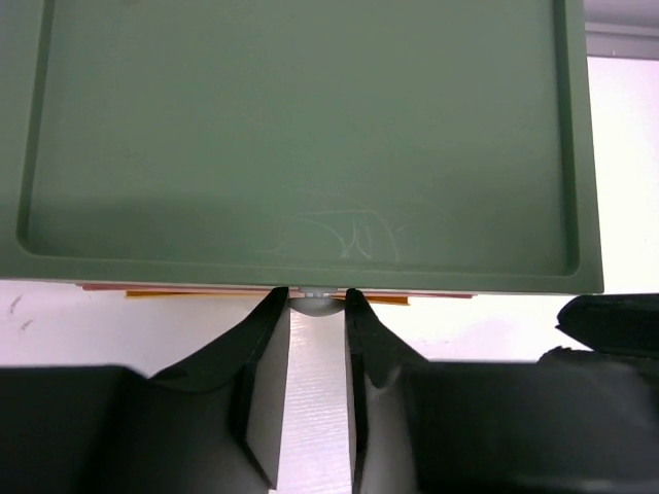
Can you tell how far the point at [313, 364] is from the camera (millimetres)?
I'd say 324 mm.
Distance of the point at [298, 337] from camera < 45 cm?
Yes
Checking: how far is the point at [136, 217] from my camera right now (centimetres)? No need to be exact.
Maybe 11 cm.
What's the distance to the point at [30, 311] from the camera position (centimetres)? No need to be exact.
Roughly 28 cm from the viewpoint.
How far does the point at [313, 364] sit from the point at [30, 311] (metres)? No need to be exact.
My estimate is 0.21 m.
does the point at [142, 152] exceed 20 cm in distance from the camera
No
